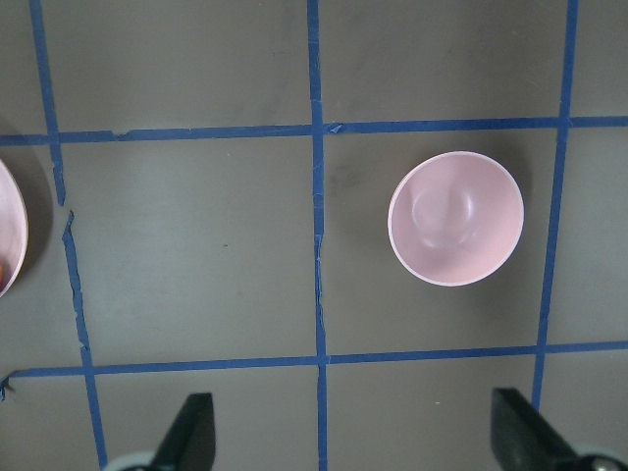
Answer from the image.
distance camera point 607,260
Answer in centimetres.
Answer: 46.6
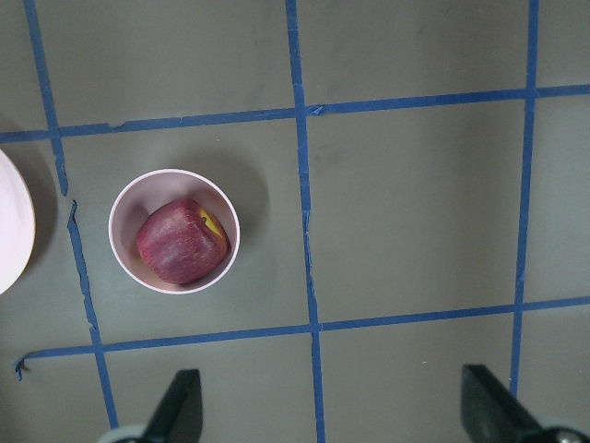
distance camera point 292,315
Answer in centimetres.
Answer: 47.7
